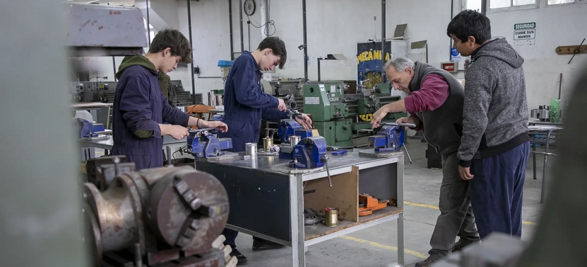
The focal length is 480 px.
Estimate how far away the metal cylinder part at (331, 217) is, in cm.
223.6
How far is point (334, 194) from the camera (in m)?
2.31
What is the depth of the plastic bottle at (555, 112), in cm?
447.3
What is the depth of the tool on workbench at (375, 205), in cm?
240.6
